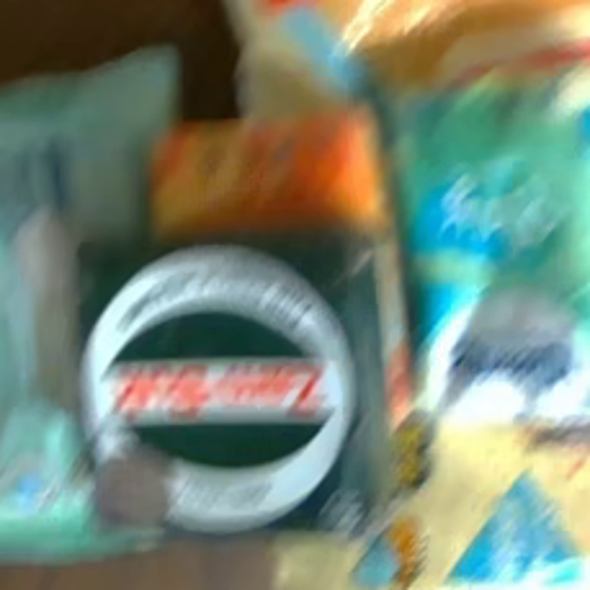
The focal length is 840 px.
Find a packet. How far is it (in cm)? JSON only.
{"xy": [19, 176], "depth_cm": 18.5}
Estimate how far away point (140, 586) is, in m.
0.220
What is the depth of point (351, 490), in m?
0.176
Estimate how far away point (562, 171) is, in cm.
18.7
